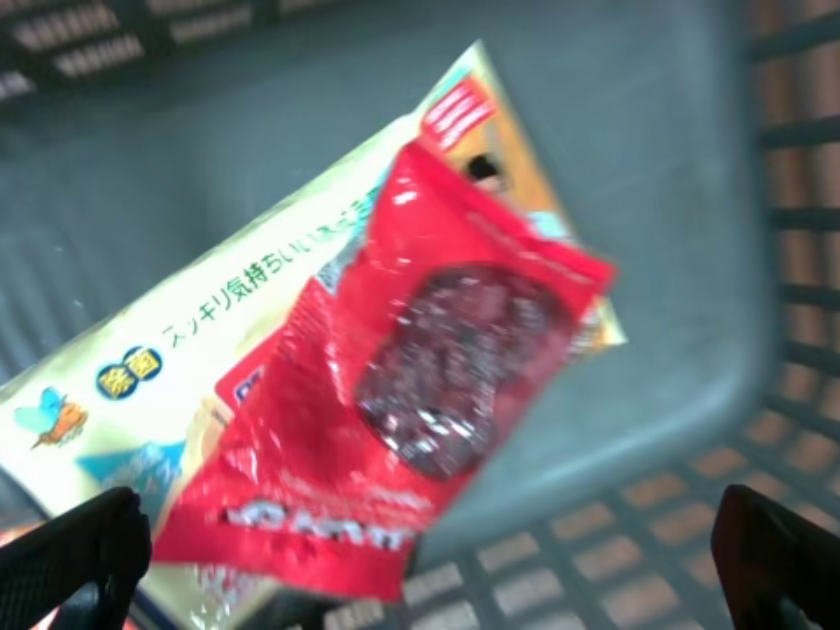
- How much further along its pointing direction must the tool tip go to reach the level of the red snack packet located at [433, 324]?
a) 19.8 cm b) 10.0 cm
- b
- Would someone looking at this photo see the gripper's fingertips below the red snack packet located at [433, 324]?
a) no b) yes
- b
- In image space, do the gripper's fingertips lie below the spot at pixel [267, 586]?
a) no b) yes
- a
